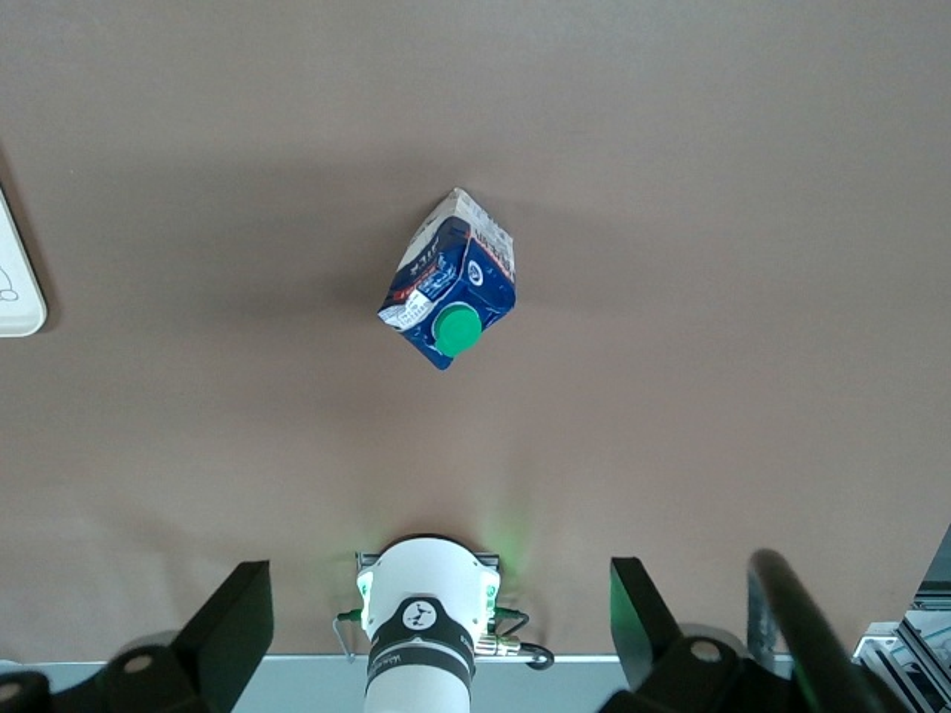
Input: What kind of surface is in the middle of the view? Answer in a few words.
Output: A plain, flat, greyish-beige surface
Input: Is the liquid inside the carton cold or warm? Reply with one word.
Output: Unknown
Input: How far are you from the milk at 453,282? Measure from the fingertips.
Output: 23.8 cm
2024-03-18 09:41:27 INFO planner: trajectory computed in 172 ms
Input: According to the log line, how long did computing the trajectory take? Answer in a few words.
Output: 172 ms
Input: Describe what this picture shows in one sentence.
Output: A blue and white carton with a green cap is on a plain greyish-beige surface, with a white robot arm base below it, dark gripper parts at the bottom edge and part of a white object at the left.
